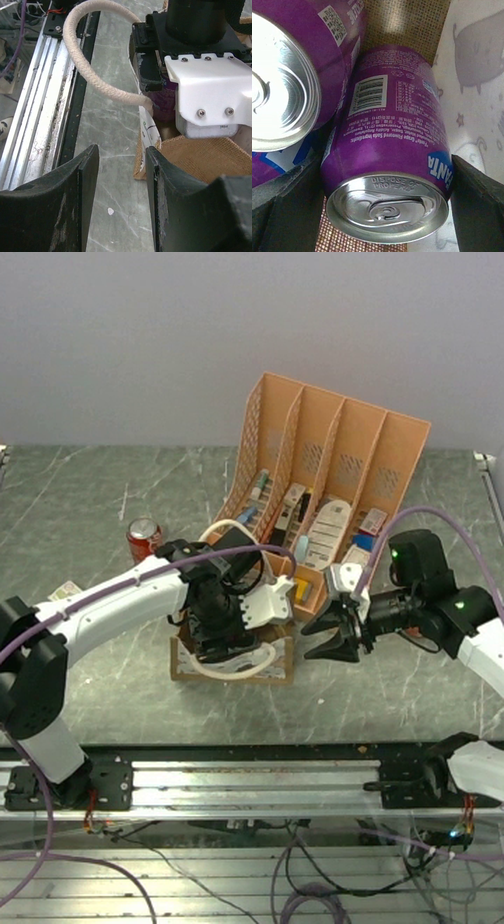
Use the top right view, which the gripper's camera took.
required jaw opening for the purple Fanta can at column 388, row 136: 5.4 cm.
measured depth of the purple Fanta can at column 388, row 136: 10.6 cm.
